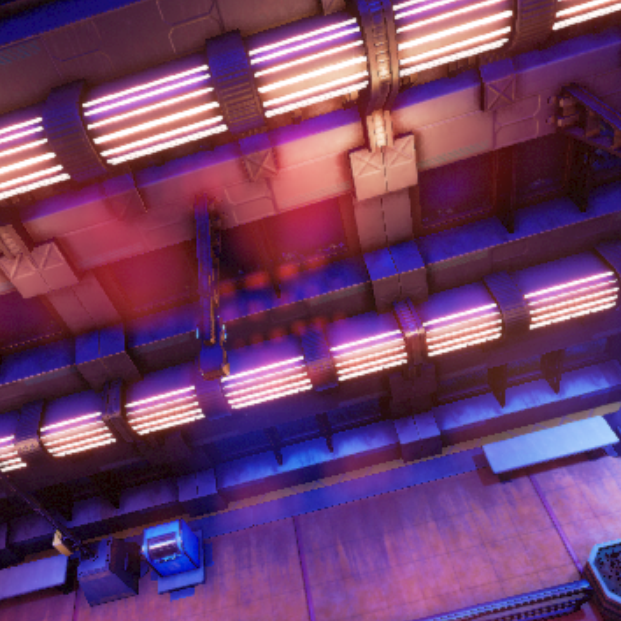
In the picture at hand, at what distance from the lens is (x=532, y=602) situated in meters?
9.35

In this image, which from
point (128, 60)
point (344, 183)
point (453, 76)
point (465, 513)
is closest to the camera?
point (128, 60)

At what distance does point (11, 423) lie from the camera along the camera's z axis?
9.39 m

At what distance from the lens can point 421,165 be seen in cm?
790

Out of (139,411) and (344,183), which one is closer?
(344,183)

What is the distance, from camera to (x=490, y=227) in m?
9.27

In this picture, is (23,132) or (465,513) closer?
(23,132)

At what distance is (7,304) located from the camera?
8976mm

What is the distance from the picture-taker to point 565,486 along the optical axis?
11.5 meters

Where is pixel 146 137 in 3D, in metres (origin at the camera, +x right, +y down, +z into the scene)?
(-1.80, -1.88, 6.07)

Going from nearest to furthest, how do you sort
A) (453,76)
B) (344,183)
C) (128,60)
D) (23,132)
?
(23,132)
(128,60)
(453,76)
(344,183)

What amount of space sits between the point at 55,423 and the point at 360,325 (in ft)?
17.6

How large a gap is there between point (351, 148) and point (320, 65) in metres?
1.70

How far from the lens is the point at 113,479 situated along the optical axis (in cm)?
1233

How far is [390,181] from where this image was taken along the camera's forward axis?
7807 millimetres

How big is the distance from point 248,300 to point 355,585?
608 centimetres

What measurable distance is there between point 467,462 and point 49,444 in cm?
844

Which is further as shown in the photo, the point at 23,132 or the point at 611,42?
the point at 611,42

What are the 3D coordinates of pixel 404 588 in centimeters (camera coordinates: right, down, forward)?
(177, 532, 1072)

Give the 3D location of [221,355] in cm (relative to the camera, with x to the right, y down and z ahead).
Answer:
(-85, 43, 528)

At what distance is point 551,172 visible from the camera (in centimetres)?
923

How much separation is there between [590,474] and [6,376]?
11.3 m

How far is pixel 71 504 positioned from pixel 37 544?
1261mm
